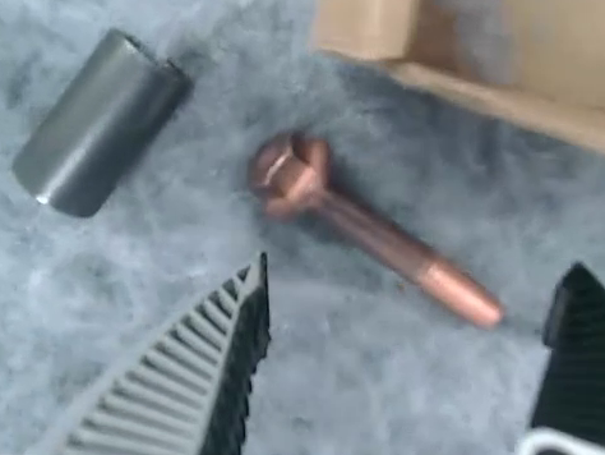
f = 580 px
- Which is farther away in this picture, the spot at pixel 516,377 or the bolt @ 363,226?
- The spot at pixel 516,377
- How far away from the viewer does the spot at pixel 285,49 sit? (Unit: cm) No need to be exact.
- 12 cm
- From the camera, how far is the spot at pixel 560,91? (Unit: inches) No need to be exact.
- 5 in
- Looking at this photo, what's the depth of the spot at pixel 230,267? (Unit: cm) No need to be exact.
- 14 cm
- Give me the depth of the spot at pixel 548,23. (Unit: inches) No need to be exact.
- 5 in
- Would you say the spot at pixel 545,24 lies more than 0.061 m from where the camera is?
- Yep
